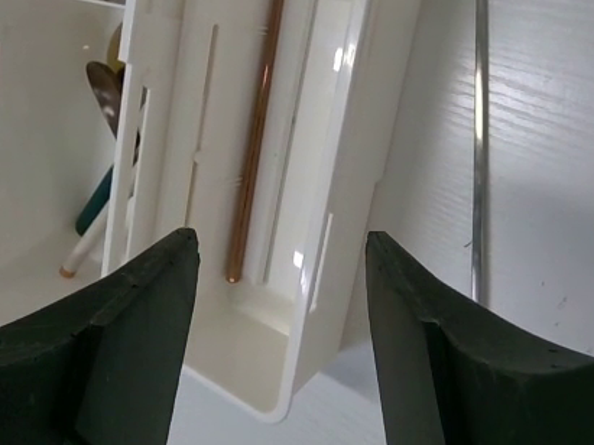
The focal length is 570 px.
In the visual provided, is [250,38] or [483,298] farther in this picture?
[250,38]

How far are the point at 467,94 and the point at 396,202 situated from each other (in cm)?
6.3

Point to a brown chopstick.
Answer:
(263, 84)

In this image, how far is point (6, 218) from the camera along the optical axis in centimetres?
37.4

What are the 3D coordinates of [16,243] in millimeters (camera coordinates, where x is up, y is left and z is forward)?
(-14, 190, 387)

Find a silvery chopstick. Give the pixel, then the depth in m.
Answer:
(481, 114), 0.253 m

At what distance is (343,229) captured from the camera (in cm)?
26.6

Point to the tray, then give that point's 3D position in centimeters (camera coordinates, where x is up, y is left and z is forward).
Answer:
(347, 114), at (4.4, -2.0, 22.6)

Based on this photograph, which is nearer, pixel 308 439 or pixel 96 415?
pixel 96 415

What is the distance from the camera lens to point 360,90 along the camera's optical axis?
231 millimetres

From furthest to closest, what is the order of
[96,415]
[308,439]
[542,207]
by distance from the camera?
[308,439]
[542,207]
[96,415]

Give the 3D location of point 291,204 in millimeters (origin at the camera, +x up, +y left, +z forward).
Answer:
(10, 3, 317)

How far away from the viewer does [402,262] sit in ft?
0.38

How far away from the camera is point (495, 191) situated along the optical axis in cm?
25.6

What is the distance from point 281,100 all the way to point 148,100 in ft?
0.25

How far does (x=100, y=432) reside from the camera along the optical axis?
0.08m

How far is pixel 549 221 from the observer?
24.5cm

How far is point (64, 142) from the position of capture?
0.39 metres

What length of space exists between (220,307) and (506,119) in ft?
0.64

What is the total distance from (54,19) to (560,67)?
0.970 ft
